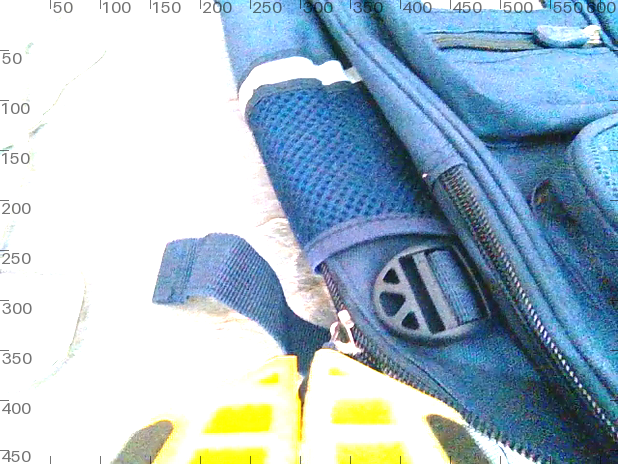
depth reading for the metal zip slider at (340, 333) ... 12.1cm
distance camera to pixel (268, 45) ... 16.1cm
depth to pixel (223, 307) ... 15.2cm
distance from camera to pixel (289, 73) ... 15.4cm
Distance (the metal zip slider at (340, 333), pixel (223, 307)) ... 5.4cm
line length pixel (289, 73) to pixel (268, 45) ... 1.9cm
